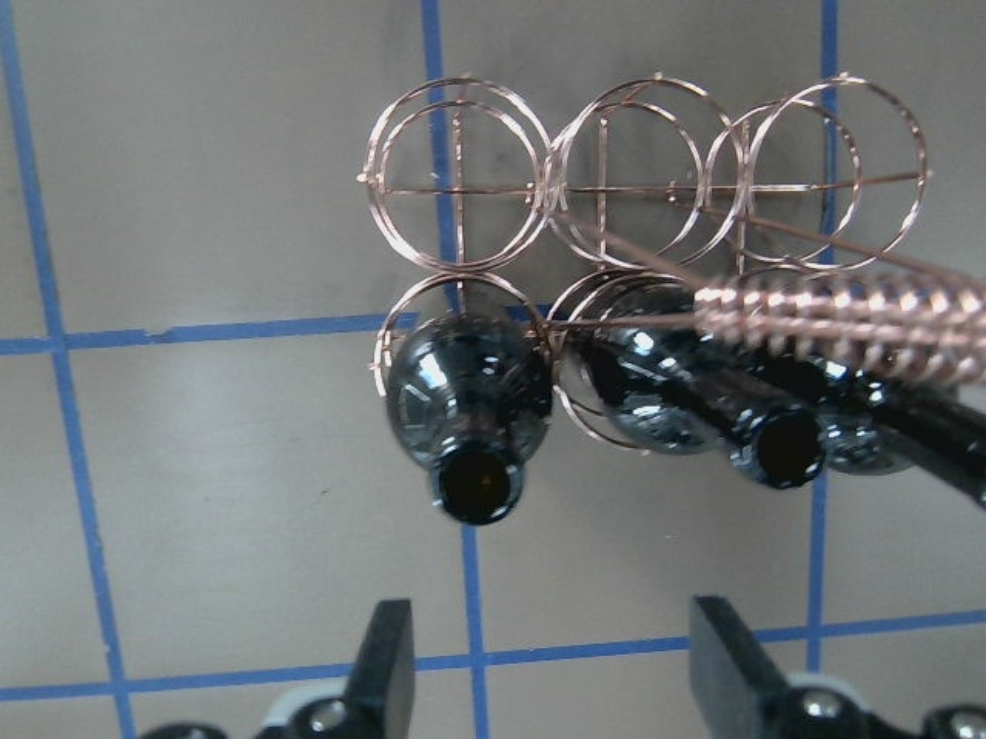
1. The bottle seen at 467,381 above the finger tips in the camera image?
Yes.
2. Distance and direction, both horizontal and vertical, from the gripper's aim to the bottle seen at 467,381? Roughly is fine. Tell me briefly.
0.02 m to the left and 0.04 m up.
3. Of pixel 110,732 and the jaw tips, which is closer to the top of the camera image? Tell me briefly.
The jaw tips are closer to the top edge than pixel 110,732.
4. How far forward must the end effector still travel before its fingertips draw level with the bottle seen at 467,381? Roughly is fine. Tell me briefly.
The bottle seen at 467,381: 0.12 m.
